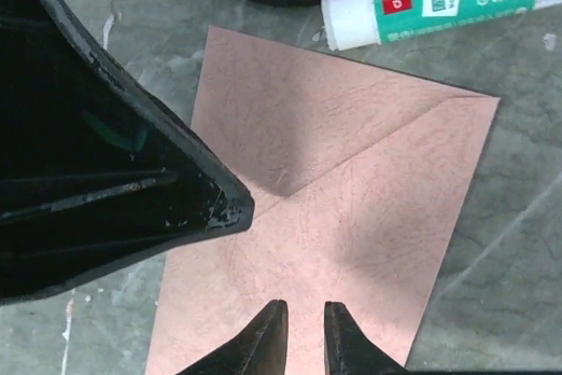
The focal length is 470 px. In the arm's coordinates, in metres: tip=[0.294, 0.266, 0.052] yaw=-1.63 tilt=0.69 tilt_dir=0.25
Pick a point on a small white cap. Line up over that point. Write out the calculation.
Small white cap: at (348, 26)
Where the gripper would land: (334, 279)
Gap right in the picture ≈ 0.009 m
Gap up in the picture ≈ 0.090 m
Picture right, in the arm's axes = (cos(yaw), sin(yaw)) = (cos(-1.63), sin(-1.63)) = (-0.059, -0.998)
Picture up, in the arm's axes = (-sin(yaw), cos(yaw)) = (0.998, -0.059)
Move = gap right × picture right + gap up × picture up = 0.009 × (-0.059, -0.998) + 0.090 × (0.998, -0.059) = (0.089, -0.014) m
New position = tip + move = (0.294, 0.266) + (0.089, -0.014) = (0.383, 0.252) m
Distance to move = √(0.089² + (-0.014)²) = 0.090 m
Lined up before moving (within 0.02 m)? 0.090 ≥ 0.02, so no
